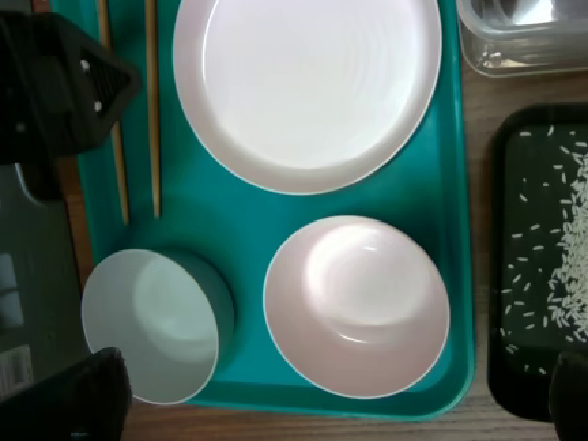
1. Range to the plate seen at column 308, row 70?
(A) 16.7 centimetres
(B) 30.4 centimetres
(B)
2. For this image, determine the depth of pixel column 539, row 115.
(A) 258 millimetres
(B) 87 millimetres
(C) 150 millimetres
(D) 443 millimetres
(A)
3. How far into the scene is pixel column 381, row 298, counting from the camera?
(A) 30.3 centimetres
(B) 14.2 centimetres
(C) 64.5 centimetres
(A)
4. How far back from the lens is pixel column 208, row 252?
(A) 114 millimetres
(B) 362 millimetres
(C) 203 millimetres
(B)
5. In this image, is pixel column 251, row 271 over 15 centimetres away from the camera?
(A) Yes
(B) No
(A)
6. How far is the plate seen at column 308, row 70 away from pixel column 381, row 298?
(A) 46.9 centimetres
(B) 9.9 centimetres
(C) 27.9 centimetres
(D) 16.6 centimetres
(D)
